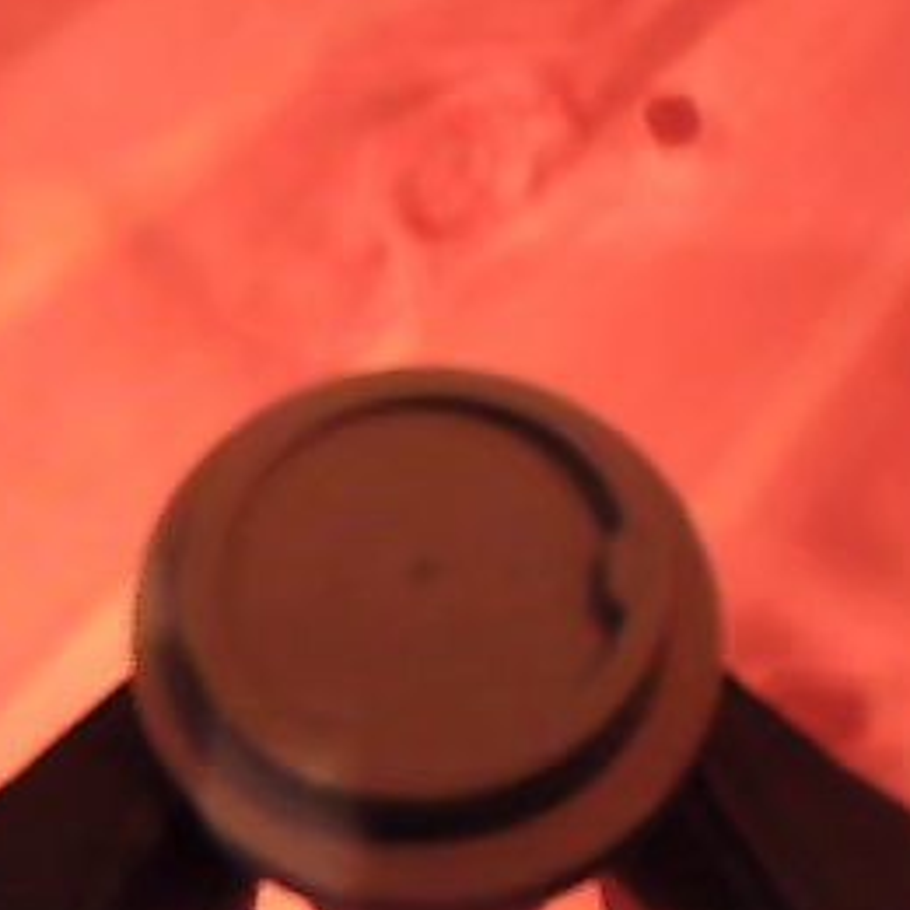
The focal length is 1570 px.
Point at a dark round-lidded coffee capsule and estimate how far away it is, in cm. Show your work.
Location: (425, 628)
Endpoints: (138, 644), (715, 644)
Apparent size = 715 - 138 = 577 px
Physical size ≈ 3.3 cm
Distance from the camera = focal length · physical size / apparent size = 1570 · 3.3 / 577 = 9.0 cm
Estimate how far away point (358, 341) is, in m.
0.225
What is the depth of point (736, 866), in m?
0.083
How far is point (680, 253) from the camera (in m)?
0.247
